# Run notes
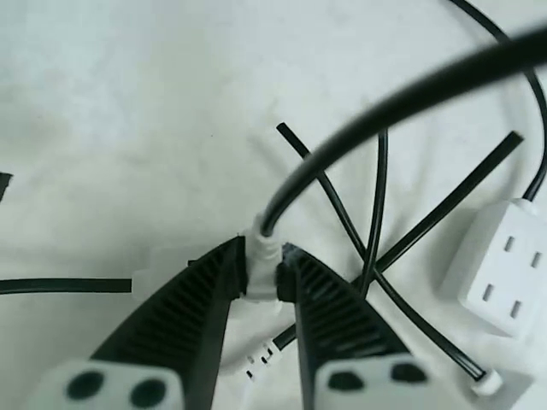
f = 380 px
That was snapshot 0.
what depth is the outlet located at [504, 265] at 14.9 cm.
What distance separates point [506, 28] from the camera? 19.8 cm.
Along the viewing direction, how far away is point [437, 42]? 19.4 cm.
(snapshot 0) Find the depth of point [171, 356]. 8.4 cm.
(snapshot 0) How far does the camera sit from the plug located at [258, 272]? 12.8 cm.
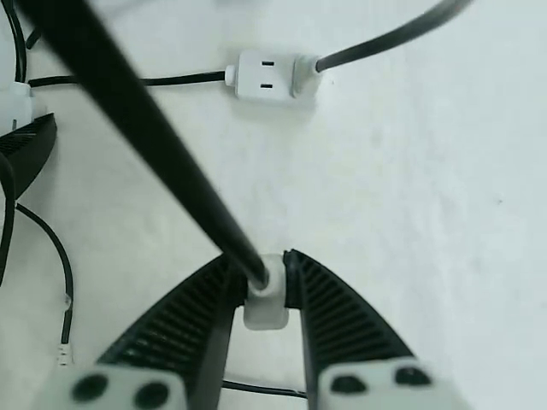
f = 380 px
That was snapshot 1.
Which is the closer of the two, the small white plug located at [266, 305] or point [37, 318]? The small white plug located at [266, 305].
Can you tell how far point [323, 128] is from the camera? 23.5 cm.
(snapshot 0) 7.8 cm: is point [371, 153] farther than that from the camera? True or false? True.
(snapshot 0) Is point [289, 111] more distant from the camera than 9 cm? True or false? True.
